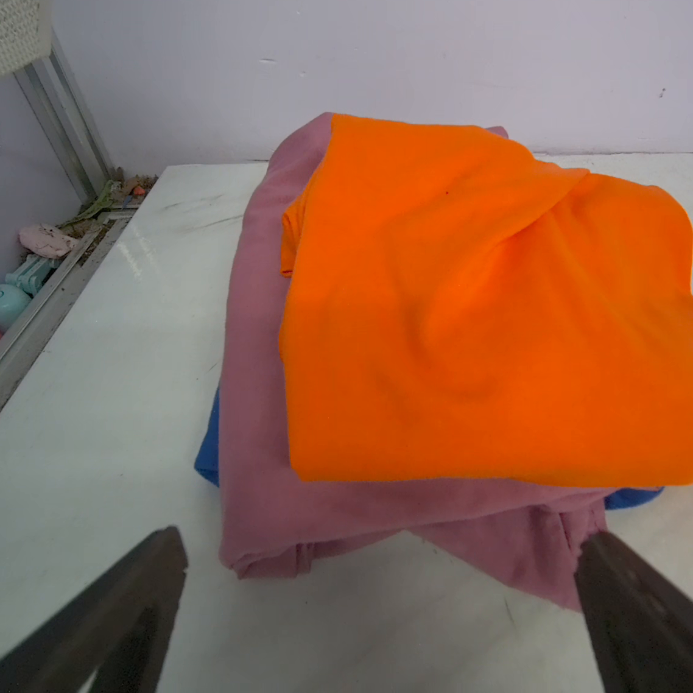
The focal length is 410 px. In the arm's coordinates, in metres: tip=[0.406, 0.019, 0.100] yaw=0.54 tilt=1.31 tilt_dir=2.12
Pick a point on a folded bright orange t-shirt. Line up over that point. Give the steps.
Folded bright orange t-shirt: pixel (507, 316)
Where the gripper would land: (392, 647)
Offset right in the image ~ 0.043 m
Offset up in the image ~ 0.071 m
Image right, in the arm's axes = (cos(yaw), sin(yaw)) = (cos(0.54), sin(0.54)) = (0.858, 0.514)
Image up, in the arm's axes = (-sin(yaw), cos(yaw)) = (-0.514, 0.858)
Move = offset right * image right + offset up * image up = 0.043 * (0.858, 0.514) + 0.071 * (-0.514, 0.858) = (0.000, 0.083) m
New position = tip + move = (0.406, 0.019) + (0.000, 0.083) = (0.406, 0.102) m
Length of the move = sqrt(0.000**2 + 0.083**2) = 0.083 m
Lined up already (within 0.02 m)? 0.083 >= 0.02, so no
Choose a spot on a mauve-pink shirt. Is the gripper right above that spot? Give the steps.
Mauve-pink shirt: pixel (267, 480)
Where the gripper would land: (392, 647)
Offset right in the image ~ -0.043 m
Offset up in the image ~ 0.035 m
Image right, in the arm's axes = (cos(yaw), sin(yaw)) = (cos(0.54), sin(0.54)) = (0.858, 0.514)
Image up, in the arm's axes = (-sin(yaw), cos(yaw)) = (-0.514, 0.858)
Move = offset right * image right + offset up * image up = -0.043 * (0.858, 0.514) + 0.035 * (-0.514, 0.858) = (-0.055, 0.008) m
New position = tip + move = (0.406, 0.019) + (-0.055, 0.008) = (0.351, 0.027) m
Length of the move = sqrt((-0.055)**2 + 0.008**2) = 0.056 m
Lined up (within 0.02 m)? 0.056 >= 0.02, so no
